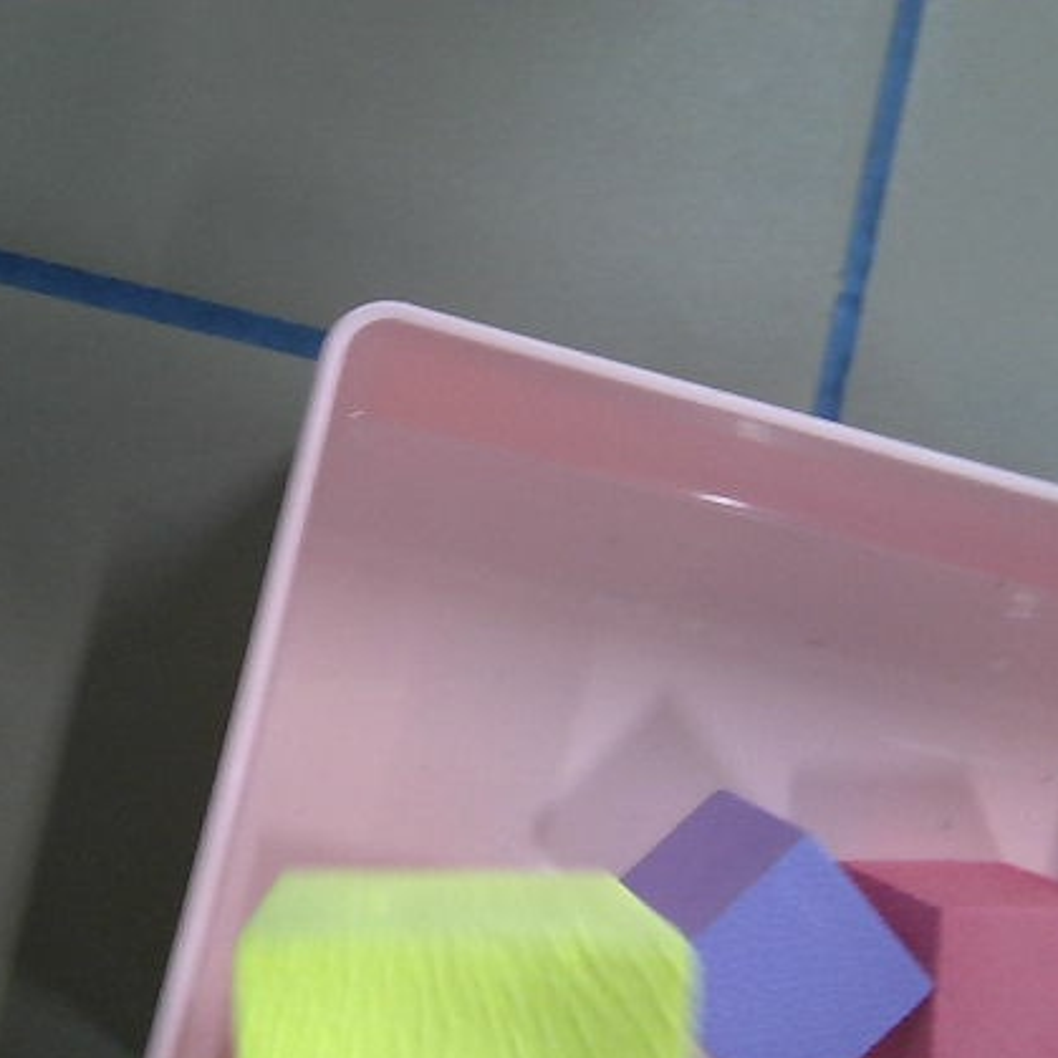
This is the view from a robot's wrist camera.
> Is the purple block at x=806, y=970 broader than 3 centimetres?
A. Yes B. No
A
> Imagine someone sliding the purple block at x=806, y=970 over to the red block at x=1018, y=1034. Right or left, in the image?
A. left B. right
B
